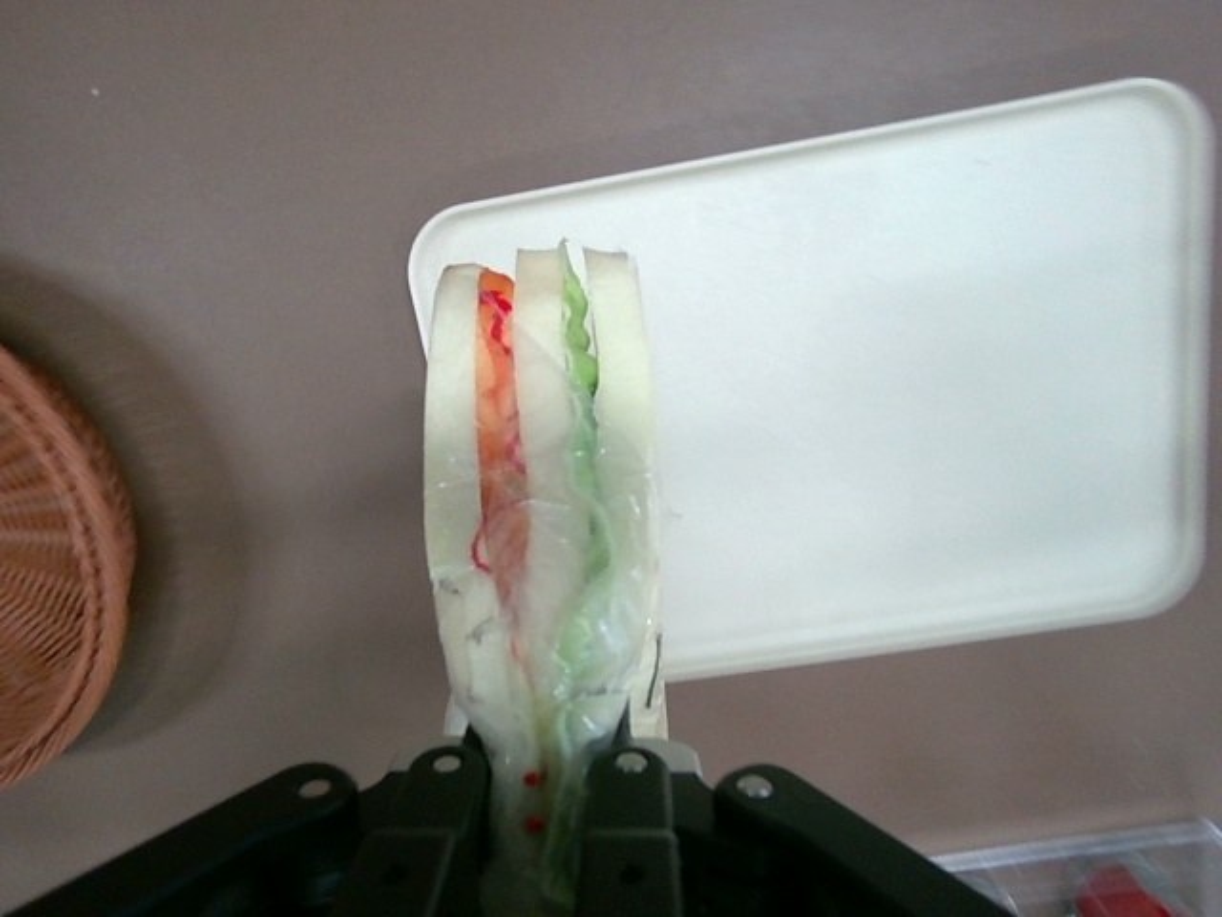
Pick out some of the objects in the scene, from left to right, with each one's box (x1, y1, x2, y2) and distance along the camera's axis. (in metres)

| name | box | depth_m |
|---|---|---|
| brown wicker basket | [0, 348, 136, 789] | 0.407 |
| white rectangular tray | [409, 80, 1212, 678] | 0.383 |
| clear plastic container | [938, 821, 1222, 917] | 0.436 |

